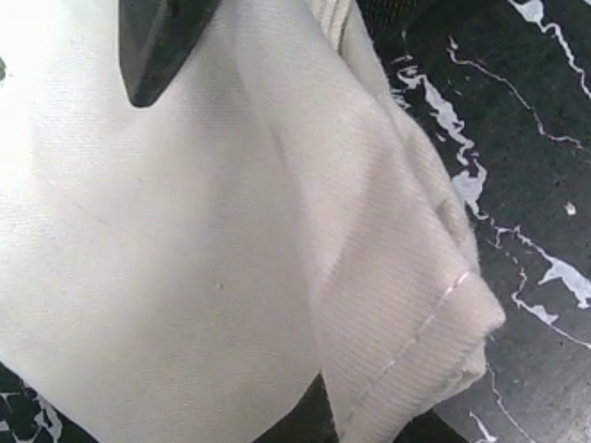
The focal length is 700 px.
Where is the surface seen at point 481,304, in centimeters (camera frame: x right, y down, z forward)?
(2.6, 1.2, 9.6)

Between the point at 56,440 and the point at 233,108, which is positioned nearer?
the point at 233,108

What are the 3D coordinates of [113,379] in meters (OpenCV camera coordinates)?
(-0.050, 0.044, 0.197)

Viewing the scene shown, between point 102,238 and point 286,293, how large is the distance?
0.180ft

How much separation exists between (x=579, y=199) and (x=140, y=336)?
12.9 cm

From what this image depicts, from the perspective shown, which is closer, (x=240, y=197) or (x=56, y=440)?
(x=240, y=197)

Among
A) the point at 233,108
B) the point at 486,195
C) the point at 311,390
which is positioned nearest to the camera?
the point at 311,390

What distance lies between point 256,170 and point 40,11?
7.6cm

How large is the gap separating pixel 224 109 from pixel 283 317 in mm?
54

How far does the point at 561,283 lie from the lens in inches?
7.50

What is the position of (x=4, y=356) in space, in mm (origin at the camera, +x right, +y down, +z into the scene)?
(-82, 39, 205)

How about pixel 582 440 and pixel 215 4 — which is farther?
pixel 582 440

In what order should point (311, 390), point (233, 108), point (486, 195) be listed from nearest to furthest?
point (311, 390), point (233, 108), point (486, 195)

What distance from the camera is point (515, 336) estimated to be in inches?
7.47

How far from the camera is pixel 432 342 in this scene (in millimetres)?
98

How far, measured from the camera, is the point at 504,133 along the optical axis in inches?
7.88

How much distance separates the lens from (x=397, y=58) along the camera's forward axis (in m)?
0.208

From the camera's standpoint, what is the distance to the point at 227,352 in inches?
7.38

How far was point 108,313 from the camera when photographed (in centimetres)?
19.6

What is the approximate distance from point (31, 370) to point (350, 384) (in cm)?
13.0

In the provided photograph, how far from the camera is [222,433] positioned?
0.615 feet

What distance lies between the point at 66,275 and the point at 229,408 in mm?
58

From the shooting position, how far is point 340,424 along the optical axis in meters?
0.101
